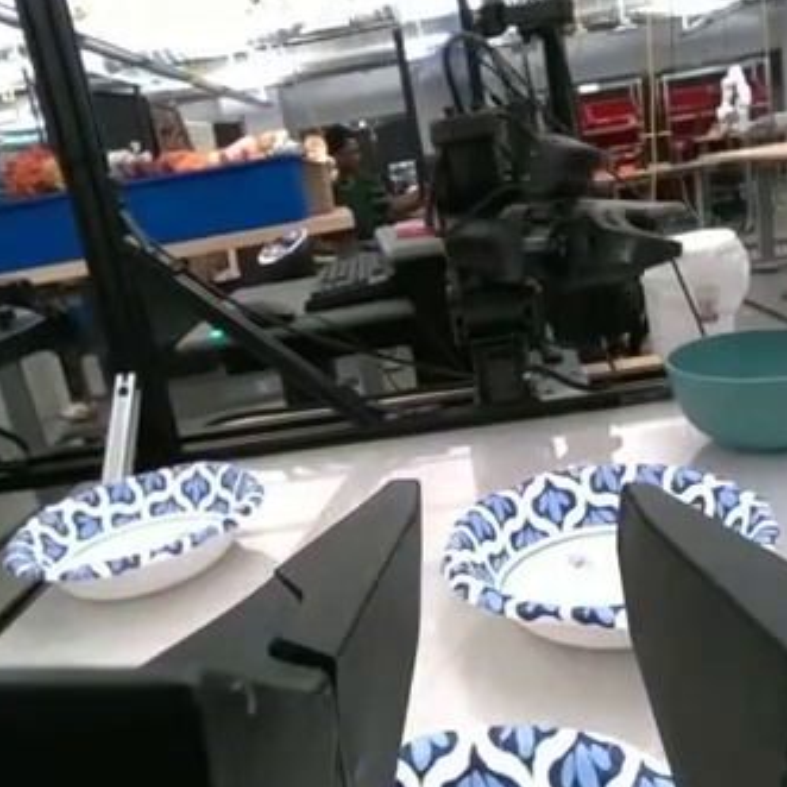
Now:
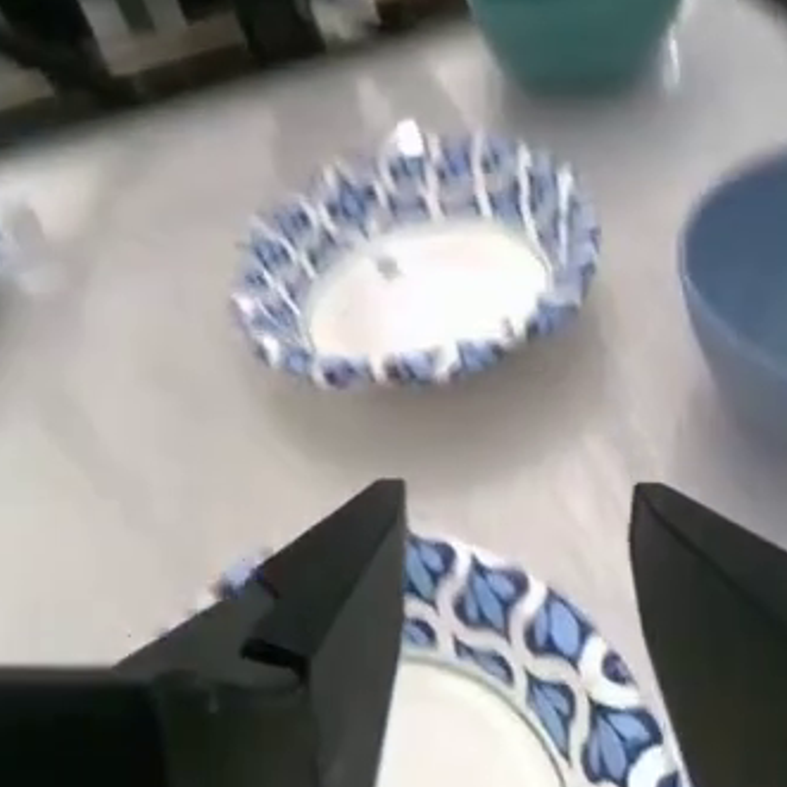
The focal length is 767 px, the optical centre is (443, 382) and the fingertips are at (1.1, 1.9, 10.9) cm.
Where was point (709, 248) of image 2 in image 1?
out of view
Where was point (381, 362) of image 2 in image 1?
[569, 609]
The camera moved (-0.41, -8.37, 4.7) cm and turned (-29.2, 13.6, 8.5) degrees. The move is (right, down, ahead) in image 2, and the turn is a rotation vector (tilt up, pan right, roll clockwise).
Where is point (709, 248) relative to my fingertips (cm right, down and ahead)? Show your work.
In image 1: out of view, so can't triangulate
Depth by eye ≈ 33.2 cm
Right of the camera = (x - centre x) · depth / focal length = (709 - 443) · 33.2 / 767 = 11.5 cm
Down from the camera = (y - centre y) · depth / focal length = (248 - 382) · 33.2 / 767 = -5.8 cm
From the fingertips = (right, down, depth) - fingertips = (11.5, -5.8, 33.2) - (1.1, 1.9, 10.9) = (10.4, -7.7, 22.3) cm
Would closing now pinch that exact spot? no
